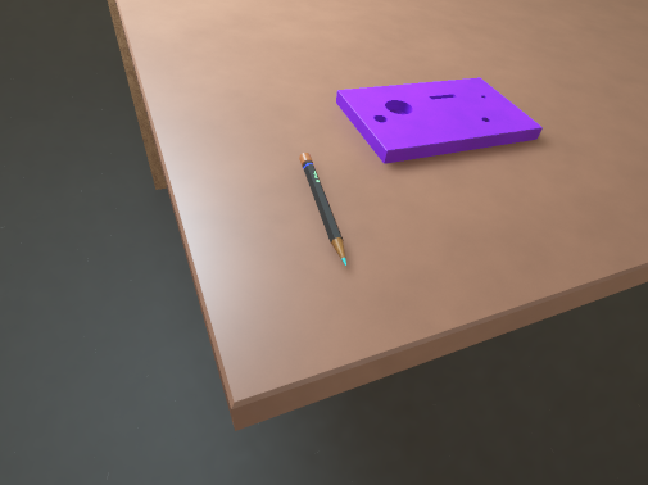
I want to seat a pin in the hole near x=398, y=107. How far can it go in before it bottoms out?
0.9 cm
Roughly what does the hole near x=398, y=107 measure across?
2.4 cm
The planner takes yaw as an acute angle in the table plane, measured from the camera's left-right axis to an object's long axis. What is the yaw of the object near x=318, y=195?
76°
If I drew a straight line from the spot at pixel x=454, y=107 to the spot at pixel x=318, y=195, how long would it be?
18.1 cm
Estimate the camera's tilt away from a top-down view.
45°
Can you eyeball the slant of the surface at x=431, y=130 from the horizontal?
0°
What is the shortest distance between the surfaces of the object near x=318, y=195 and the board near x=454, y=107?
5.5 cm
